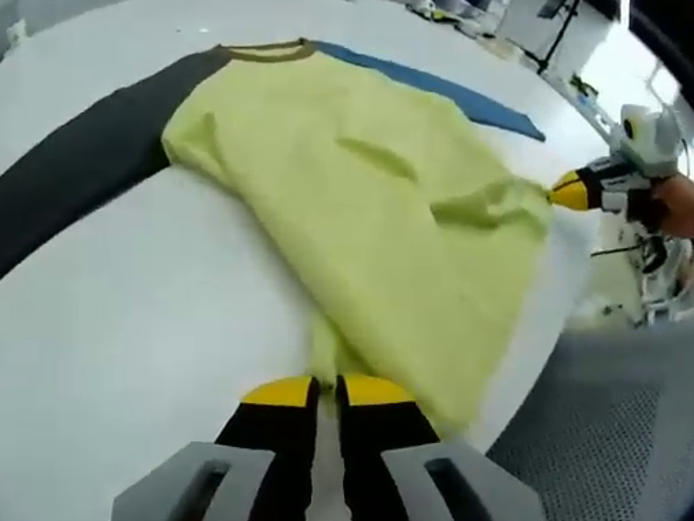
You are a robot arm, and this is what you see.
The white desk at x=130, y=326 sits 4.5 inches from the camera.
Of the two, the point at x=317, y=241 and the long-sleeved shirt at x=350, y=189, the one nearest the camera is the point at x=317, y=241.
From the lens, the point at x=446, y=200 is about 8.0 inches away.
